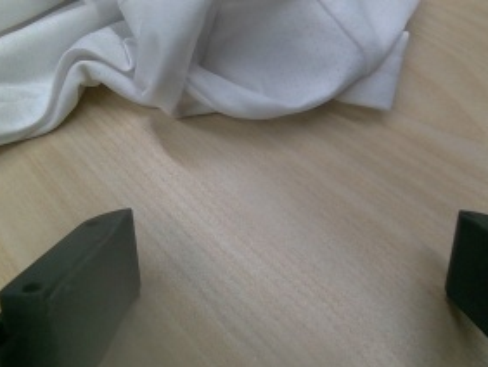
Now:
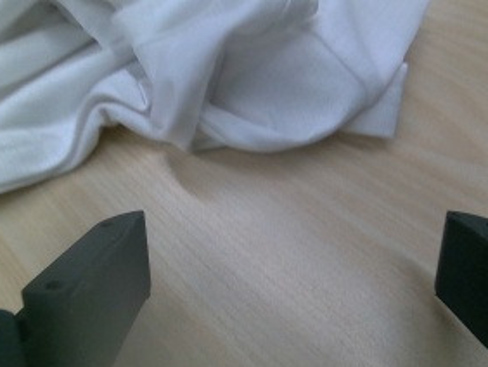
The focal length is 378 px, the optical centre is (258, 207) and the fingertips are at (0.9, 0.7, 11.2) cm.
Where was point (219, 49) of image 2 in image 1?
[209, 5]
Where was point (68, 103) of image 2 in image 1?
[46, 59]
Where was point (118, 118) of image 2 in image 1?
[100, 77]
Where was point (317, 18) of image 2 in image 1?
out of view
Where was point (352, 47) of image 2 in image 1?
[352, 11]
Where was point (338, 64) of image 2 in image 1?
[336, 28]
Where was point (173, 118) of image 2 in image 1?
[158, 78]
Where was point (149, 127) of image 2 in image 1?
[133, 89]
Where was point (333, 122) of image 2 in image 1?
[328, 89]
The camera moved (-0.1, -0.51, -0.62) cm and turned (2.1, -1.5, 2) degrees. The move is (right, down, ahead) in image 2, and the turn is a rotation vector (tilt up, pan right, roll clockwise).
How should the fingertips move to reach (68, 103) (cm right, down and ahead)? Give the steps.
In image 1: (46, 59)
Lens distortion: small
Without the rotation = (46, 59) rotated by (-2.1, 1.5, -2) degrees = (57, 84)
Parallax in y = 84 - 103 = -19 px
Pixels from centre = 84 - 207 = -123 px
Depth = (focal length · move down - pixels from centre · move ahead) / parallax = (378 · (-0.51) - (-123) · (-0.62)) / (-19) = (-192.78 - 76.26) / (-19) = -269.04 / (-19) = 14.2 cm
Right of the camera = (x - centre x) · depth / focal length = (68 - 258) · 14.2 / 378 = -7.1 cm
Down from the camera = (y - centre y) · depth / focal length = (103 - 207) · 14.2 / 378 = -3.9 cm
Offset = (right, down, depth) - fingertips = (-7.1, -3.9, 14.2) - (0.9, 0.7, 11.2) = (-8.0, -4.6, 3.0) cm
Between the fingers? no
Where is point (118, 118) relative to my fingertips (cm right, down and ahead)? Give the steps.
In image 1: (100, 77)
Lens distortion: small
Without the rotation = (100, 77) rotated by (-2.1, 1.5, -2) degrees = (109, 99)
Parallax in y = 99 - 118 = -19 px
Pixels from centre = 99 - 207 = -108 px
Depth = (focal length · move down - pixels from centre · move ahead) / parallax = (378 · (-0.51) - (-108) · (-0.62)) / (-19) = (-192.78 - 66.96) / (-19) = -259.74 / (-19) = 13.7 cm
Right of the camera = (x - centre x) · depth / focal length = (118 - 258) · 13.7 / 378 = -5.1 cm
Down from the camera = (y - centre y) · depth / focal length = (118 - 207) · 13.7 / 378 = -3.2 cm
Offset = (right, down, depth) - fingertips = (-5.1, -3.2, 13.7) - (0.9, 0.7, 11.2) = (-6.0, -3.9, 2.5) cm
Between the fingers? no
